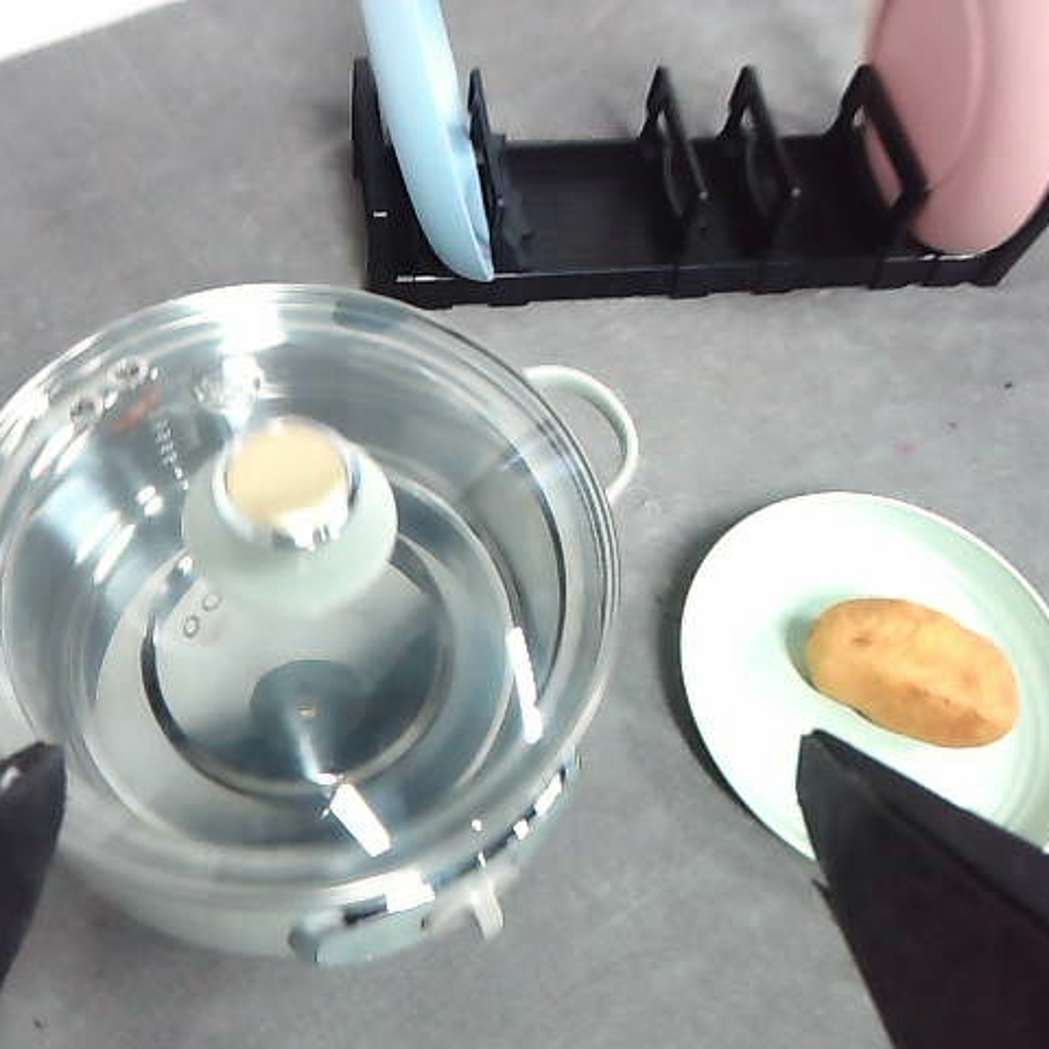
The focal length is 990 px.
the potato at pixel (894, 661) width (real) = 0.060 metres
